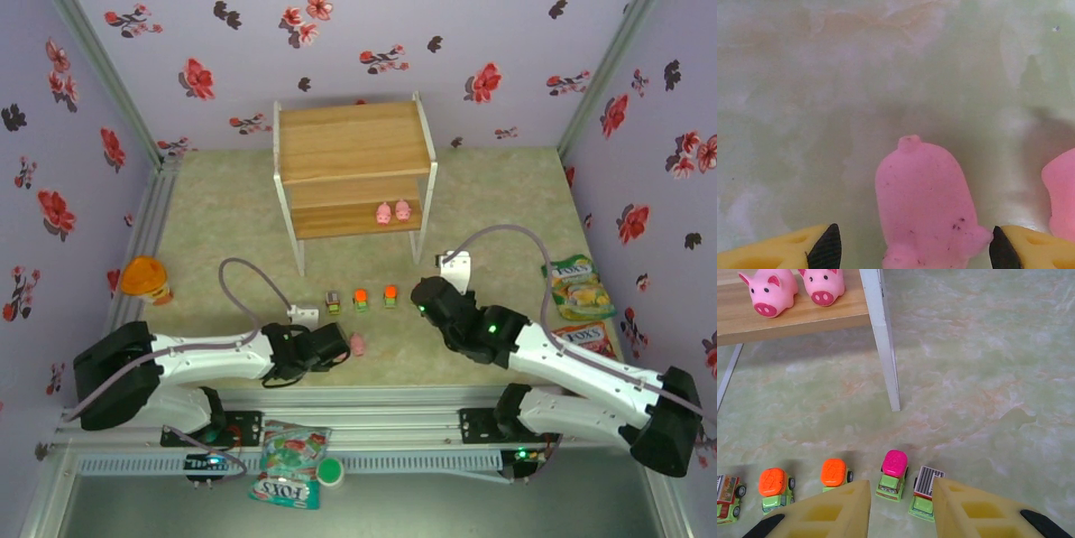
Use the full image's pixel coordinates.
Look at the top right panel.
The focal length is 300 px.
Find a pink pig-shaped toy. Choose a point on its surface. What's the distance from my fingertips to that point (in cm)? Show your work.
Where the fingertips would meet: pixel (916, 221), depth ≈ 9.5 cm
Pink pig-shaped toy: pixel (926, 219), depth ≈ 8.8 cm
Forward = object depth − fingertip depth = 8.8 − 9.5 = -0.7 cm
Right of the fingertips ≈ 0.3 cm
Down from the fingertips ≈ -0.3 cm
Total distance = √(forward² + right² + down²) = √((-0.7)² + 0.3² + (-0.3)²) = 0.8 cm
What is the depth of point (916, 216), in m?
0.089
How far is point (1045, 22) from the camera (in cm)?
11.4
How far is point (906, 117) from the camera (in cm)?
11.3
